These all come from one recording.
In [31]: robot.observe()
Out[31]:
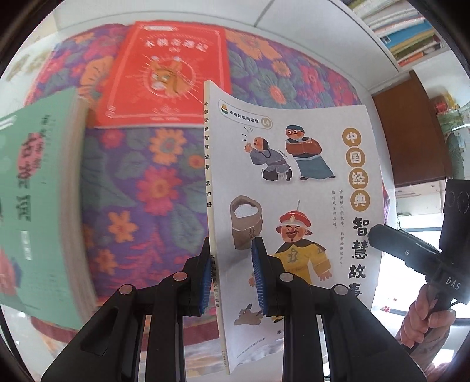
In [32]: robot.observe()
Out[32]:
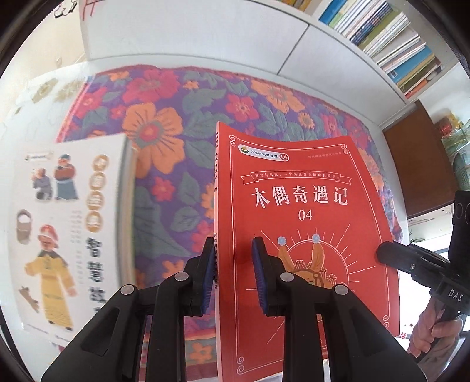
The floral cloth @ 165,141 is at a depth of 22 cm.
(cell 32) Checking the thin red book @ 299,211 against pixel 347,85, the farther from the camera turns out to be pixel 347,85.
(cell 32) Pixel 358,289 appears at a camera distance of 11 cm.
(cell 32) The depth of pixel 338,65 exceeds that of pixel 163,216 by 12 cm.
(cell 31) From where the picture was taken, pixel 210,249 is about 11 cm away.
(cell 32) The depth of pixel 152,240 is 18 cm.
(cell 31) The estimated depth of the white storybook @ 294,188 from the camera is 16 cm.
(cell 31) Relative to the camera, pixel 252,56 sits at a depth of 24 cm.
